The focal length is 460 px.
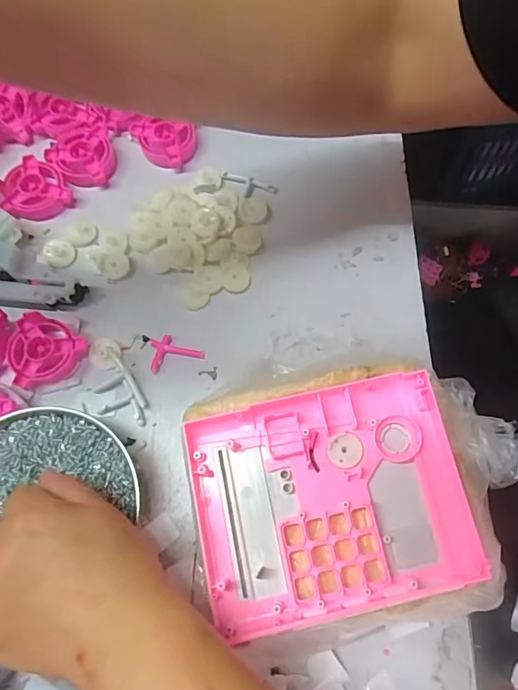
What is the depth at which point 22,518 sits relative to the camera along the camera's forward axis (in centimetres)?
24.2

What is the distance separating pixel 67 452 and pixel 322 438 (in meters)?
0.174

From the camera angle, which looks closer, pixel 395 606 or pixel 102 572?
pixel 102 572

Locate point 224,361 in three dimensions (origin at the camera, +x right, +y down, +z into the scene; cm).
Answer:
(-2.5, 1.4, 35.6)

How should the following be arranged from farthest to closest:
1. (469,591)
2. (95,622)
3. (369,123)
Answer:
(369,123) > (469,591) > (95,622)

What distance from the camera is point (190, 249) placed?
1.258ft

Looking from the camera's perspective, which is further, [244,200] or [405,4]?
[244,200]

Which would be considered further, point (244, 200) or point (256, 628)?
point (244, 200)

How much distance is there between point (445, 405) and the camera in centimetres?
29.3

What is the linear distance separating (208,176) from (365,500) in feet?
0.951

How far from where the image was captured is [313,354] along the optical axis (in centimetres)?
35.1

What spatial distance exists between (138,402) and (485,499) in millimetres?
247

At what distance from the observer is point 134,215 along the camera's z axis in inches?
15.87

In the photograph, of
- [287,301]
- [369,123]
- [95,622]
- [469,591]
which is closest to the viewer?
[95,622]

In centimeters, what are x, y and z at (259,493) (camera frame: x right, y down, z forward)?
(0.1, 9.6, 28.9)

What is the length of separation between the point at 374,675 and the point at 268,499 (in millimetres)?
129

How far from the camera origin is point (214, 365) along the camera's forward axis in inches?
13.97

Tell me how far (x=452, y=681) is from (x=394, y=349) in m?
0.224

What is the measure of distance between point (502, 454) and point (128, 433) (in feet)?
0.858

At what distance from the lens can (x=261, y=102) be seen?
244mm

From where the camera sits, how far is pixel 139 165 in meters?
0.420

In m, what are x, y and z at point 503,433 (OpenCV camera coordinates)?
(0.164, 0.059, 0.288)

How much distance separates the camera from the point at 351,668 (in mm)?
271
